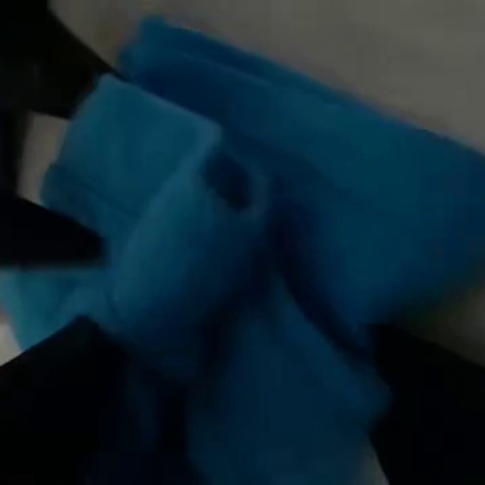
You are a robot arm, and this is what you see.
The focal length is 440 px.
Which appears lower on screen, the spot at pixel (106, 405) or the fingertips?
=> The spot at pixel (106, 405).
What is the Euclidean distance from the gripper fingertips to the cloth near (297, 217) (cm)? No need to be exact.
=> Roughly 3 centimetres.
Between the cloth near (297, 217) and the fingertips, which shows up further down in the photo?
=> The fingertips.
